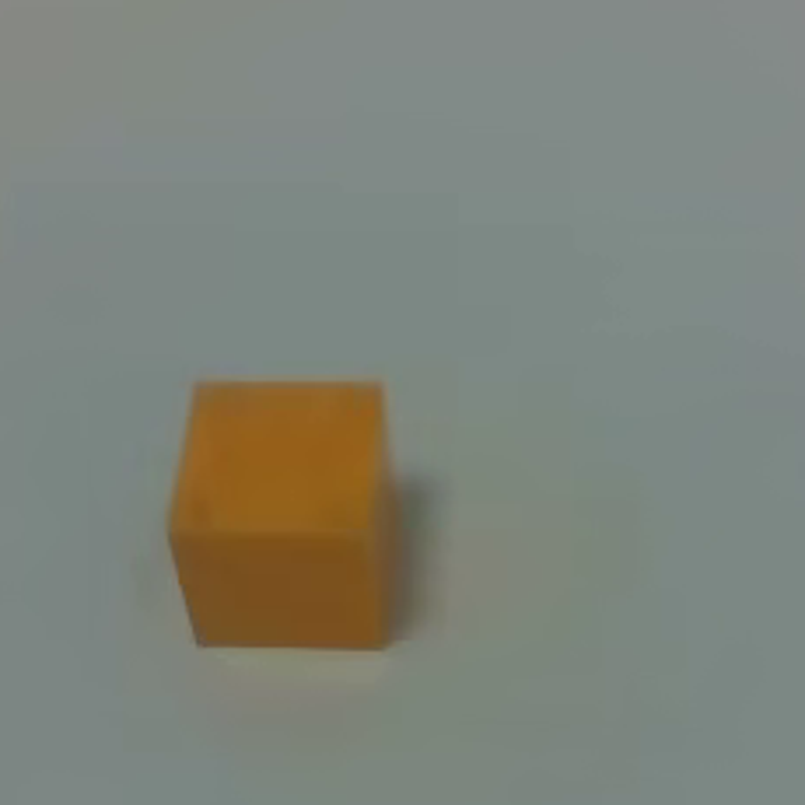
[request] I'm curious how wide the orange block @ (281, 516) is. Reply in plain English.
[reply] The orange block @ (281, 516): about 4.3 cm.
